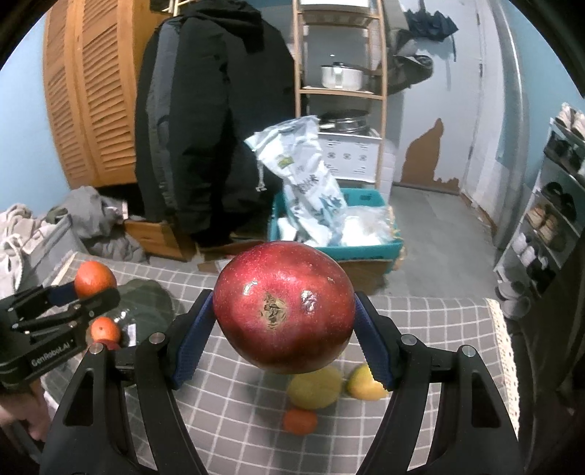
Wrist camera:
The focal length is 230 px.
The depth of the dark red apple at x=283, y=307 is 8.5 cm.
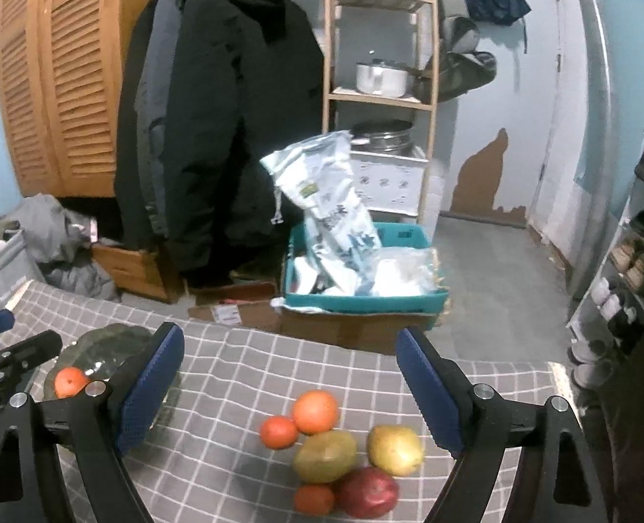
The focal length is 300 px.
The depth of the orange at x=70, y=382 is 30.8 cm.
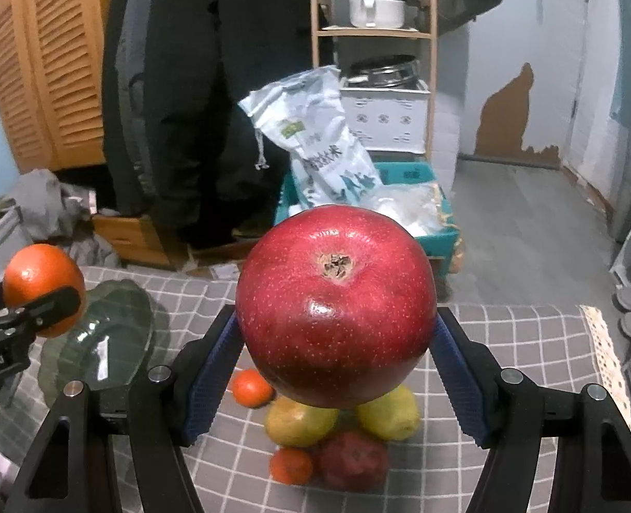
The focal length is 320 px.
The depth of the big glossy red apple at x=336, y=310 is 8.4 cm.
